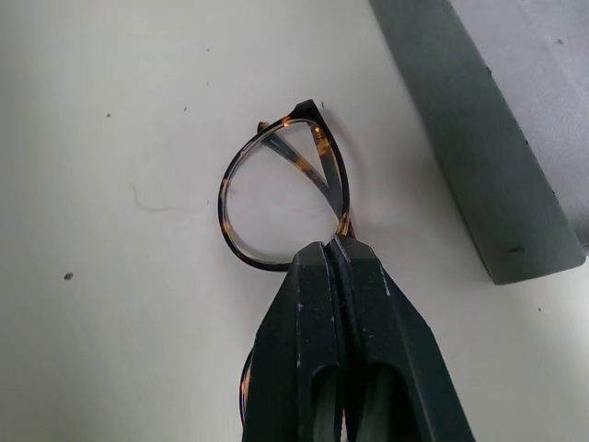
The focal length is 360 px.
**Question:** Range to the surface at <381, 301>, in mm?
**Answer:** 66mm.

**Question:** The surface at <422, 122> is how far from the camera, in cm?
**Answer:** 14.2cm.

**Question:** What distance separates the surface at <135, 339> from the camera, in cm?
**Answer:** 12.2cm.

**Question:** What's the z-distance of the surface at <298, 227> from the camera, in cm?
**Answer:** 13.1cm.

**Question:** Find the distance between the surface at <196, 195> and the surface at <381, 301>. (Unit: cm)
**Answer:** 9.1cm.

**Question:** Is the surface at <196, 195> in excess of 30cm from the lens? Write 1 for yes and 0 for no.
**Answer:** 0

